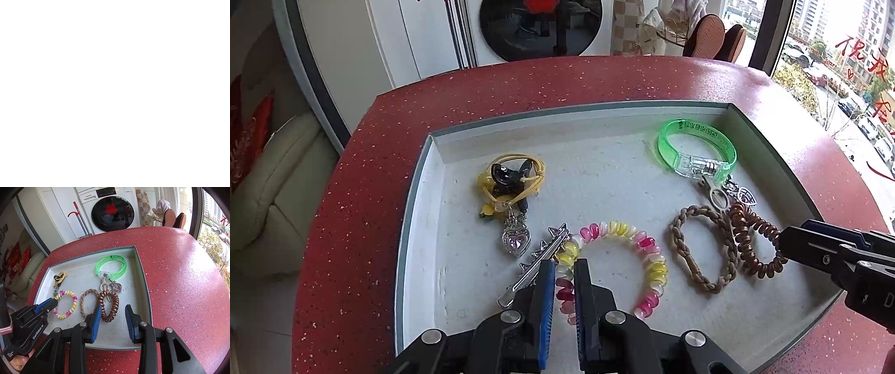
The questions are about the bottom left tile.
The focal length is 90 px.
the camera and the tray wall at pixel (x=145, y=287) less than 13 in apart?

yep

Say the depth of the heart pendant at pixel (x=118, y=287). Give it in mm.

175 mm

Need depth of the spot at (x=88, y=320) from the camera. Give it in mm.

84 mm

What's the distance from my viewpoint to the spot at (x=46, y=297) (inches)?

8.8 in

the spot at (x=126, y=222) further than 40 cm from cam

yep

